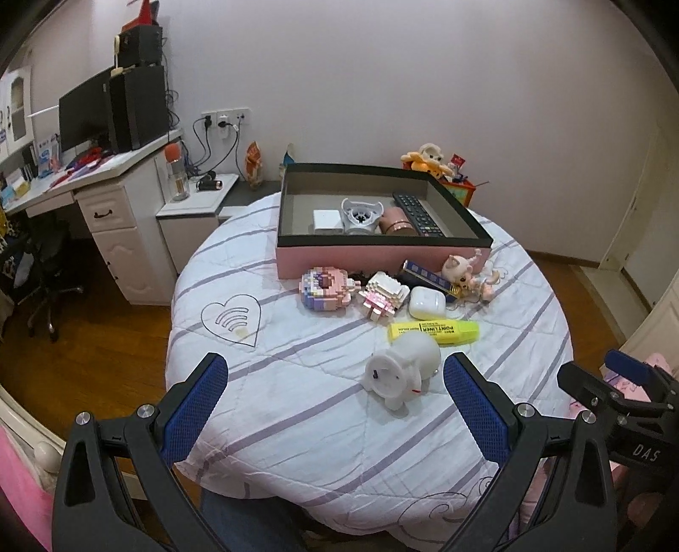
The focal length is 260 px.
how far away is the spot at (363, 216) from the camera in this shot
0.352 meters or so.
The spot at (265, 117) or the spot at (175, 152): which one is farther away from the camera?
That would be the spot at (265, 117).
In terms of distance from the camera, does the spot at (186, 142) exceed the white-grey gadget located at (360, 214)? (Y/N)
Don't guess: give 'not visible' if it isn't shown.
Y
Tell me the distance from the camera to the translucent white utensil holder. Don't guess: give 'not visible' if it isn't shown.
not visible
Judging by depth only, is the remote nearer to the viewer than the spot at (365, 413)? (Y/N)
Don't guess: give 'not visible' if it isn't shown.
N
Do you have the copper cylinder in sight? (Y/N)
Y
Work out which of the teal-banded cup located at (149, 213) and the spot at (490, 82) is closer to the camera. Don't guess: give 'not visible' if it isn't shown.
not visible
